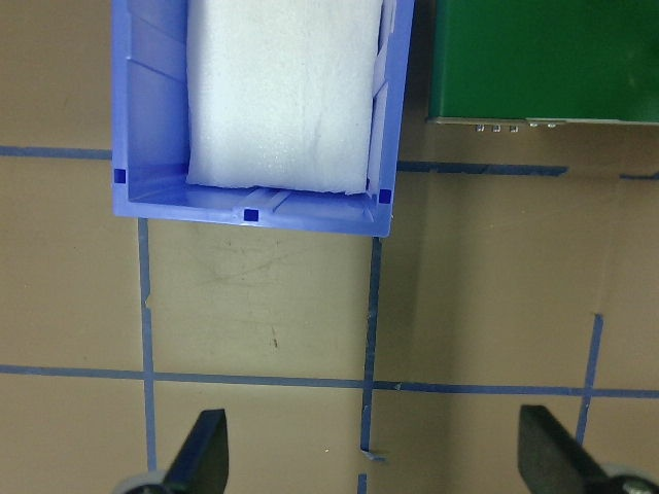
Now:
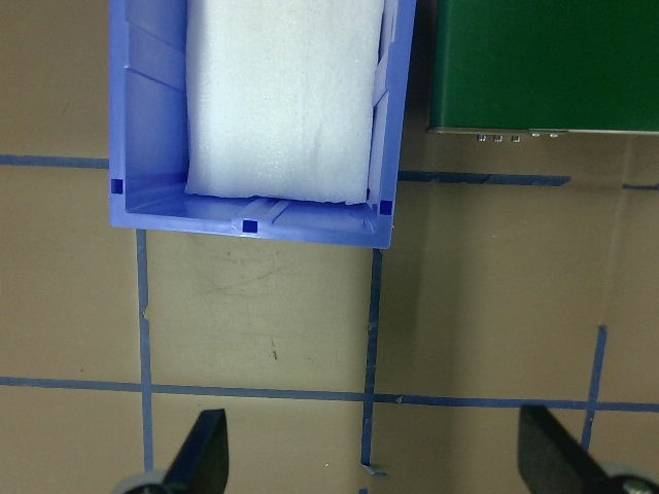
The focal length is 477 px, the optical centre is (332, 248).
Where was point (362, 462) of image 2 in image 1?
[362, 448]
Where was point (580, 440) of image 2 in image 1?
[575, 427]
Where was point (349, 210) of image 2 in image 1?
[349, 200]
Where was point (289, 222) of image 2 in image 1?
[290, 211]
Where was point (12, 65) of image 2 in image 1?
[14, 56]
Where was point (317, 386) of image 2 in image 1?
[317, 374]
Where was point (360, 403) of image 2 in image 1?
[360, 390]
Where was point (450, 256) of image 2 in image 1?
[448, 246]
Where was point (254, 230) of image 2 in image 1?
[255, 218]
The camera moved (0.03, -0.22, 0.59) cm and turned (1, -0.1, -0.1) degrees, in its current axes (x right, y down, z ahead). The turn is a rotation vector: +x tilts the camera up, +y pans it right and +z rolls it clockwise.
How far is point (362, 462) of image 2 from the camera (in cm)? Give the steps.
In image 1: (362, 448)
Lens distortion: small
Without the rotation = (362, 448) rotated by (-1, 0.1, 0.1) degrees = (363, 458)
Disparity in y = 458 - 462 = -4 px, too small to triangulate
Depth by eye ~ 53.0 cm
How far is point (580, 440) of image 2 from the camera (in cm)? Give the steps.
In image 1: (575, 427)
Lens distortion: small
Without the rotation = (575, 427) rotated by (-1, 0.1, 0.1) degrees = (577, 437)
Disparity in x = 577 - 580 = -3 px, too small to triangulate
Depth by eye ~ 52.3 cm
